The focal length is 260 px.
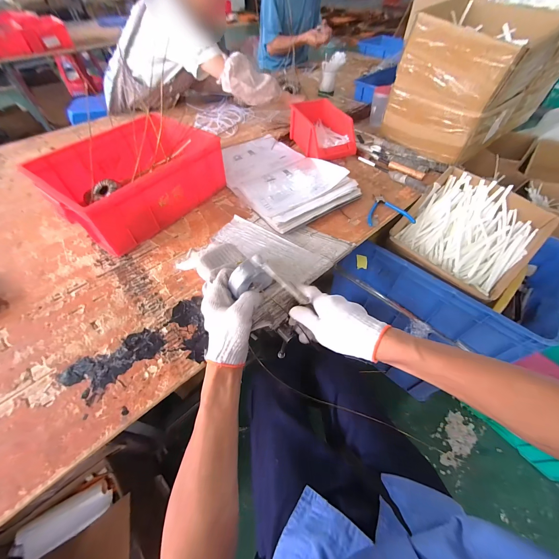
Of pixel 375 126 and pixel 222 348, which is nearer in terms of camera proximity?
pixel 222 348

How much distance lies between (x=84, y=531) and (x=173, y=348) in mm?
637

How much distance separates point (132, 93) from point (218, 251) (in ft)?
3.27

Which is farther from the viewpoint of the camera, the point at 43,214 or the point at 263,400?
the point at 43,214

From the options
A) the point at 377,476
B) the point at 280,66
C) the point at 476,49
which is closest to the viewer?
the point at 377,476

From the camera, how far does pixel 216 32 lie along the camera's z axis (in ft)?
3.37

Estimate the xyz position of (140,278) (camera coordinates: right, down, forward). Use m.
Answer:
(-0.322, -0.003, 0.594)

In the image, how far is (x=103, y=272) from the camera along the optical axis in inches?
23.79

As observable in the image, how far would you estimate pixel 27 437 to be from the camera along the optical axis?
0.40 m

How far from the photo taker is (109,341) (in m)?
0.50

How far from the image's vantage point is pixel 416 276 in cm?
73.2

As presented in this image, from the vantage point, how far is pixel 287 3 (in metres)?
1.36

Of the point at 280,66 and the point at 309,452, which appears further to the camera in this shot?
the point at 280,66

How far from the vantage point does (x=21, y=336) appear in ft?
1.66

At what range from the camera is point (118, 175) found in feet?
2.63

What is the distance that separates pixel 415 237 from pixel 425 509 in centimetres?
65.5

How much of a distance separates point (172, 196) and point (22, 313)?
0.41m

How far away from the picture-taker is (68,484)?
0.70m

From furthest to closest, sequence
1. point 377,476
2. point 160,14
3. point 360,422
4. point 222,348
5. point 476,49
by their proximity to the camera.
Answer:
1. point 160,14
2. point 476,49
3. point 360,422
4. point 377,476
5. point 222,348

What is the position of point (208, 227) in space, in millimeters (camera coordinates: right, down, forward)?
(-193, -141, 699)

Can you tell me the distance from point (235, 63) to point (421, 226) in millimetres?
813

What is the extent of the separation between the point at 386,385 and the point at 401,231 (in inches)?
26.25

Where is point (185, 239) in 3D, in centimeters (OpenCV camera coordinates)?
(-24.4, -10.4, 66.9)
